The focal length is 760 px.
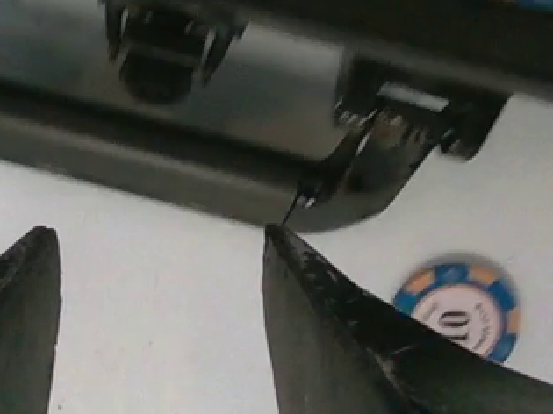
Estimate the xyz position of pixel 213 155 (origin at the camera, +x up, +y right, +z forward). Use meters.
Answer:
(0.014, -0.018, 0.205)

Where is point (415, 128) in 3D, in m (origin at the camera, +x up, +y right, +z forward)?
(0.019, 0.032, 0.184)

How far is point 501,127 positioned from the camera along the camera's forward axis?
0.233 m

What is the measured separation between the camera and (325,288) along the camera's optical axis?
0.110m

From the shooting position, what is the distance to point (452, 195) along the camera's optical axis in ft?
0.777

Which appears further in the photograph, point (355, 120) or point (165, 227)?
point (165, 227)

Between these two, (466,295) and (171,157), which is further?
(466,295)

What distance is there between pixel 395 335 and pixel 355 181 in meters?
0.110

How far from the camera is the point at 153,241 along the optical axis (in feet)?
0.759

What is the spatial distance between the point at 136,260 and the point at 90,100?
0.056 metres

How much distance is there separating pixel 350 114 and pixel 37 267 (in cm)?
9.4

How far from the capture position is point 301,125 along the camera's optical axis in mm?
219

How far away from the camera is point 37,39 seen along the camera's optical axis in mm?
209

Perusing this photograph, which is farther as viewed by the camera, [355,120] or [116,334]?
[116,334]

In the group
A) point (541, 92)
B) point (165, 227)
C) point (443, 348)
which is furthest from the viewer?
point (165, 227)

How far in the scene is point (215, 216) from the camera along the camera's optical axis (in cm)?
21.9

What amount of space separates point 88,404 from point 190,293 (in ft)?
0.166

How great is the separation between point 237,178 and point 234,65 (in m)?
0.034

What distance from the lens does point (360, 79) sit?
7.03 inches

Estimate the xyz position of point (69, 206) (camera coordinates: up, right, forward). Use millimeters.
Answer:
(0, -64, 226)

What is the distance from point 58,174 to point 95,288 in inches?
1.52

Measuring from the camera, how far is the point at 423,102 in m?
0.182

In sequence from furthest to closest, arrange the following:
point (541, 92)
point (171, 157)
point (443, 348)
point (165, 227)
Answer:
point (165, 227) > point (171, 157) > point (541, 92) > point (443, 348)
